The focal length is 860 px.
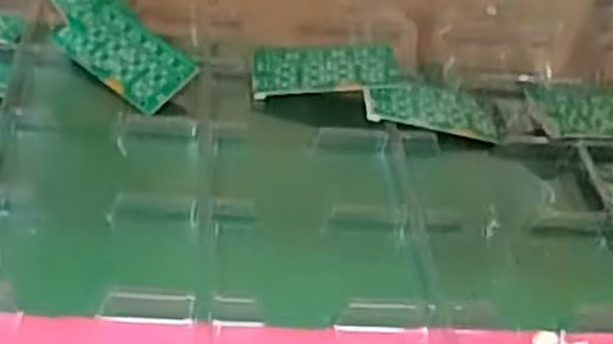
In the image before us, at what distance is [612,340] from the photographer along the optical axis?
440 mm

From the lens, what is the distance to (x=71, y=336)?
0.40 meters

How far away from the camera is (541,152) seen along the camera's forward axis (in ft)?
1.85

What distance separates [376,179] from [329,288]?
3.66 inches

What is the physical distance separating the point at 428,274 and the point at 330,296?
55mm

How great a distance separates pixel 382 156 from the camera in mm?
527

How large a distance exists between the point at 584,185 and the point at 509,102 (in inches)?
3.18

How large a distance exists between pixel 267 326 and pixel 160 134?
157 millimetres

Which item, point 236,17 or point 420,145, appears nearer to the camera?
point 420,145

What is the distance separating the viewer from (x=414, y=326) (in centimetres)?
42.2

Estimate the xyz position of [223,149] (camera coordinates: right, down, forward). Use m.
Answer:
(-0.051, -0.013, 0.526)

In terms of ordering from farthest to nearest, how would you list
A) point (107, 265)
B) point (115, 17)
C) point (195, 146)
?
1. point (115, 17)
2. point (195, 146)
3. point (107, 265)

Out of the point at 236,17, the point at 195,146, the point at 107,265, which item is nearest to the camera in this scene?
the point at 107,265

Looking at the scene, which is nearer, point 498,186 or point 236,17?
point 498,186

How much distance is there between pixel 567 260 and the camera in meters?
0.48

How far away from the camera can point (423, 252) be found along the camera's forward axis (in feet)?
1.54

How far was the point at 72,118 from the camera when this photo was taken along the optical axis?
52.9cm

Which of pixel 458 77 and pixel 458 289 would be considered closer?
pixel 458 289

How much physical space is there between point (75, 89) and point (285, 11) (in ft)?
0.60

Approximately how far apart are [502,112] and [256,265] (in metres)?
0.22

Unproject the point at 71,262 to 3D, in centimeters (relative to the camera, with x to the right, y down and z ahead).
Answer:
(-12.0, 4.6, 43.0)

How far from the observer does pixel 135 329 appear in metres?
0.40

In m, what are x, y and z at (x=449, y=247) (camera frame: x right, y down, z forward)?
(0.078, 0.042, 0.477)
